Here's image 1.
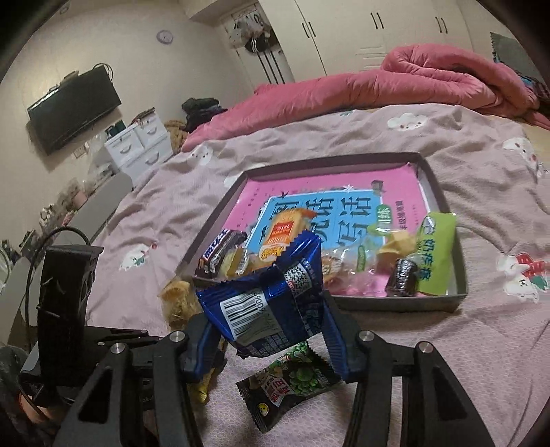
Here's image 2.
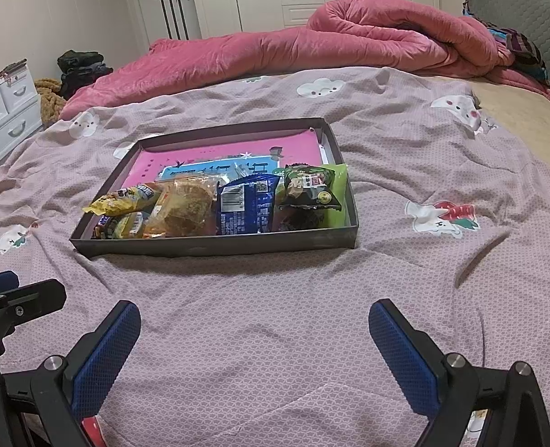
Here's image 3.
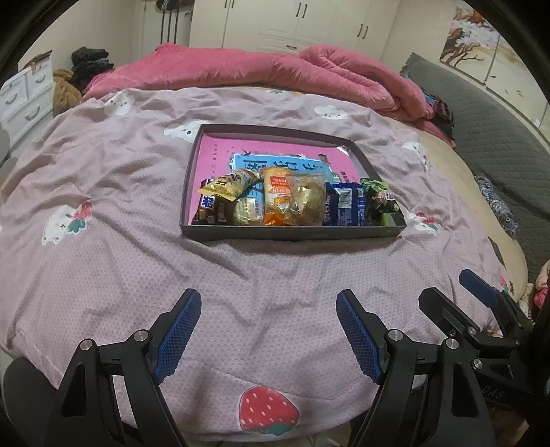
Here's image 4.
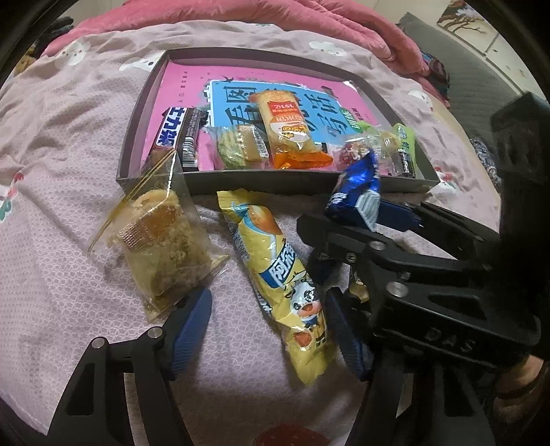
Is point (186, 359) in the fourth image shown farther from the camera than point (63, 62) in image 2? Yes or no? No
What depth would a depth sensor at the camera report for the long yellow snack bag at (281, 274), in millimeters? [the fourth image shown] 106 mm
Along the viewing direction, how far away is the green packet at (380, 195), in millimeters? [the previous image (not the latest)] 253 mm
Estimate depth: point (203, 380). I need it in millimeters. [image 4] 89 mm
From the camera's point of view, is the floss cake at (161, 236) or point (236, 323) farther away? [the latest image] Point (236, 323)
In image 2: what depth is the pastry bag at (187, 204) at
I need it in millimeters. 246 mm
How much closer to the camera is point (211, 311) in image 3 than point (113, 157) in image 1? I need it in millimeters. 853 mm
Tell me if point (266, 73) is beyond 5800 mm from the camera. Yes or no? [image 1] No
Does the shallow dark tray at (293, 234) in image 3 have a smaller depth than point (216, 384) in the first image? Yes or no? No
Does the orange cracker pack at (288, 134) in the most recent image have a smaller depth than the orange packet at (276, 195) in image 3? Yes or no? Yes
